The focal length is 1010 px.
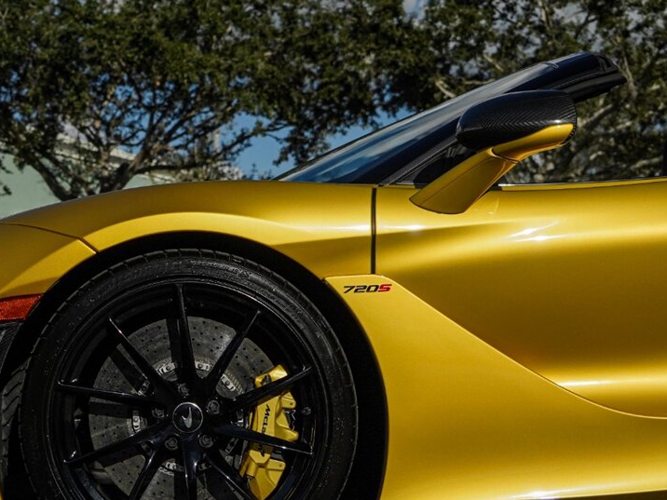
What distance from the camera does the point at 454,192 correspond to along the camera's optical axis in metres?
2.31

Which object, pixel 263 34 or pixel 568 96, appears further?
pixel 263 34

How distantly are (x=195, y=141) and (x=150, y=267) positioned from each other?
20.2 meters

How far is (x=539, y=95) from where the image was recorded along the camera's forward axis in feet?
7.51

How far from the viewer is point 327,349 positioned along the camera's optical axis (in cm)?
219

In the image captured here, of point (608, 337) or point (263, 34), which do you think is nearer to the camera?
point (608, 337)

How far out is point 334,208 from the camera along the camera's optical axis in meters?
2.30

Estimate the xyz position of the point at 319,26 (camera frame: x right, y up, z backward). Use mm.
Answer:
(-324, 4859, -22044)

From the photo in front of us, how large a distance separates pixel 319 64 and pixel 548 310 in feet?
66.6

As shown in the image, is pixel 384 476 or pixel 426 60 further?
pixel 426 60

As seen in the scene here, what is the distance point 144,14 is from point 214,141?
12.4ft

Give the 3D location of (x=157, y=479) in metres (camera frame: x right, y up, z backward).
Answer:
(-0.39, -0.51, -2.19)

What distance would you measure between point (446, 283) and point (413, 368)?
8.0 inches

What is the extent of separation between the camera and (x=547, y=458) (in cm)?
224

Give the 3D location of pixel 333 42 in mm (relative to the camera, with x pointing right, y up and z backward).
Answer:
(-21, 4508, -22027)

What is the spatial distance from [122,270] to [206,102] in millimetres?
18765

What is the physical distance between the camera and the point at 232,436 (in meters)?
2.15

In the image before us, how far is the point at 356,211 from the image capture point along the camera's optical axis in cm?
229

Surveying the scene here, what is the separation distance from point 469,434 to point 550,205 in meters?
0.56

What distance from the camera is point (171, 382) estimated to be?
7.20 feet

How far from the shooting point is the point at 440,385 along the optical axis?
86.8 inches
